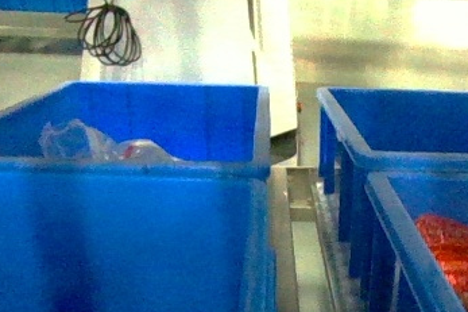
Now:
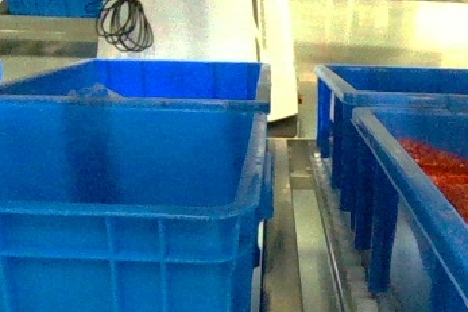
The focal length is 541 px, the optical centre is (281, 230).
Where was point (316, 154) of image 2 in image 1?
[318, 184]
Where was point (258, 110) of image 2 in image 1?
[257, 176]
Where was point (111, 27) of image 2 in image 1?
[94, 39]
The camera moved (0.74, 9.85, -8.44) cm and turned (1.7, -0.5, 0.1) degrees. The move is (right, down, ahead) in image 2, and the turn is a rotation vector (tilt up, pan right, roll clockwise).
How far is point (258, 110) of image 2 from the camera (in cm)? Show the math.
Same point in image 1: (257, 176)
Lens distortion: small
Corrected for the turn = (257, 176) rotated by (-1.7, 0.5, -0.1) degrees = (262, 192)
Shift in y = 192 − 110 = 82 px
Pixels from centre = 192 − 230 = -38 px
Depth = (focal length × move down − pixels from centre × move ahead) / shift = (541 × 9.85 − (-38) × (-8.44)) / 82 = (5328.85 − 320.72) / 82 = 5008.13 / 82 = 61.1 cm
